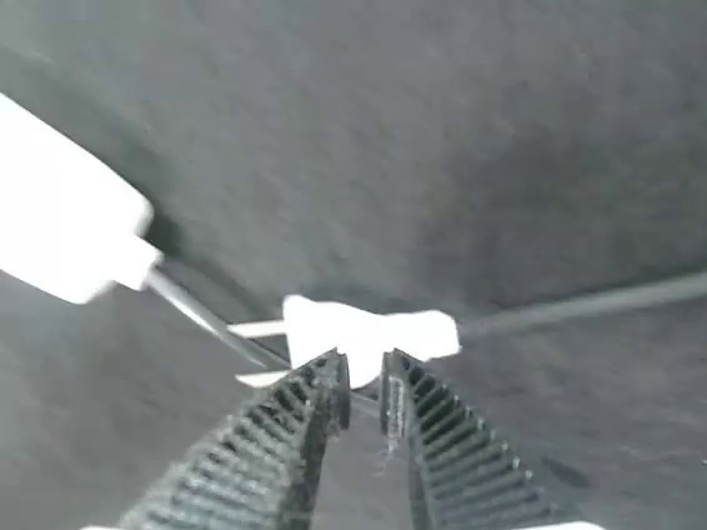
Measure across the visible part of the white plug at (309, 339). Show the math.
True size: about 5.9 cm
Endpoints: (231, 331), (448, 355)
Size in pixels = sqrt((448 - 231)^2 + (355 - 331)^2) = 218 px
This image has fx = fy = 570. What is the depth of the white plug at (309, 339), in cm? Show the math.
Distance from the camera = focal length * true size / size in pixels = 570 * 5.9 / 218 = 15.4 cm
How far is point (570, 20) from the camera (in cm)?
11.8
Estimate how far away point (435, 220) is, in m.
0.136
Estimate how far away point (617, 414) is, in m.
0.148
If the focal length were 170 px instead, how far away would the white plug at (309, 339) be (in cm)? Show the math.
Distance from the camera = focal length * true size / size in pixels = 170 * 5.9 / 218 = 4.6 cm
